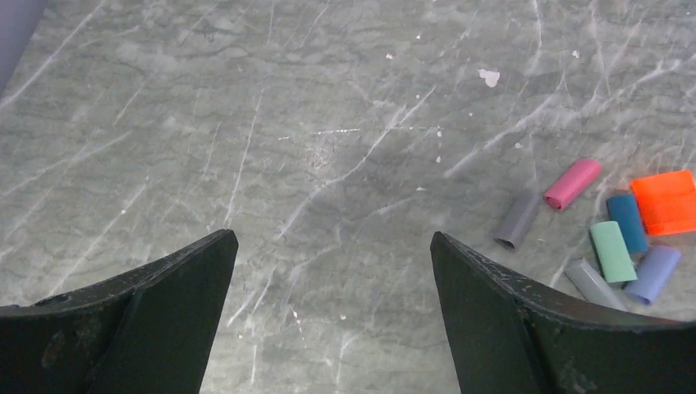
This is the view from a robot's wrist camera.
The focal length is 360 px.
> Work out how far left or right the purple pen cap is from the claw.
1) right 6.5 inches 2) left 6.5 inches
1) right 6.5 inches
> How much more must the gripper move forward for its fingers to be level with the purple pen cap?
0.3 inches.
